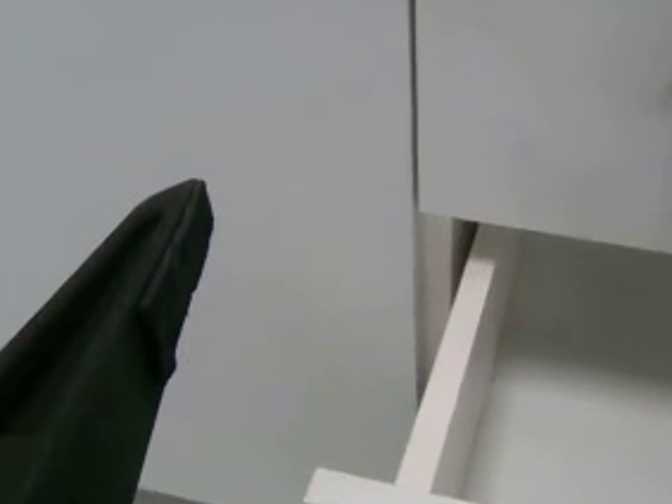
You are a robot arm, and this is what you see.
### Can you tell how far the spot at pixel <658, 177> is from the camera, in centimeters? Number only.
39.2

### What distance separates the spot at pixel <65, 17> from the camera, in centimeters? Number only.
45.7

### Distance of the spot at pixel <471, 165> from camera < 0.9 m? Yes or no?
Yes.

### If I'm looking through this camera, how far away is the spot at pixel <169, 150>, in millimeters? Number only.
495

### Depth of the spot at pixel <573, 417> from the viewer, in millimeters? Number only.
544

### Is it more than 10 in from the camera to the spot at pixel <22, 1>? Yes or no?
Yes.

